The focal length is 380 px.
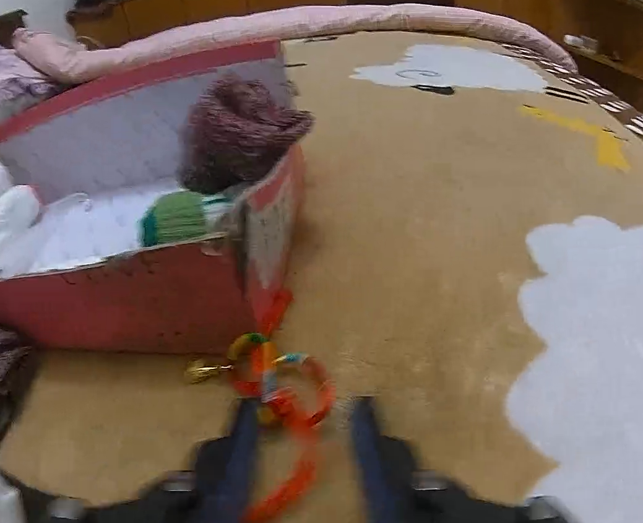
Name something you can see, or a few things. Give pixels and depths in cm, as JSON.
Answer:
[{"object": "small gold bell", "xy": [200, 373], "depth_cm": 13.0}, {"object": "rolled pink quilt", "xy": [369, 17], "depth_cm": 78.4}, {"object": "green roll", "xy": [174, 215], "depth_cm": 15.0}, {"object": "red cardboard box", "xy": [109, 299], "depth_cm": 12.0}, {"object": "tan patterned blanket", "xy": [431, 243], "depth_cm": 17.8}]

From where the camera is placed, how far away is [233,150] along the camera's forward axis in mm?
151

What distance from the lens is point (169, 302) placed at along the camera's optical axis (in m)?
0.121

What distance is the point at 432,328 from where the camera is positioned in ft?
0.456

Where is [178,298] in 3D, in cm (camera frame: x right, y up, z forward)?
(-4.7, -1.1, 12.0)

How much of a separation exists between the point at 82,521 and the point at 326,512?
6.7cm

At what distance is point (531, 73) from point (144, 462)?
0.656m

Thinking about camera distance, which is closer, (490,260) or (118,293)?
(118,293)

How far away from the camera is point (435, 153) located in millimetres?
256

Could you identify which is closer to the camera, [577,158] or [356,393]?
[356,393]

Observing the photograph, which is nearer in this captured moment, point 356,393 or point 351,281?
point 356,393

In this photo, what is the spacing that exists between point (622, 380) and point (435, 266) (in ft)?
0.318

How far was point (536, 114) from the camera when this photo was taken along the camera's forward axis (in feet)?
1.090

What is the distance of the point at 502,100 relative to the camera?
0.362 m

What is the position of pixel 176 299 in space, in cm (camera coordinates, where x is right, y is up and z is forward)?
(-4.8, -1.2, 12.0)

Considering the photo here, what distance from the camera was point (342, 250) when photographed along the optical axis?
17.8 centimetres

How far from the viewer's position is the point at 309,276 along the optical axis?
166 mm

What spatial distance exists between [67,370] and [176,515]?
112 millimetres
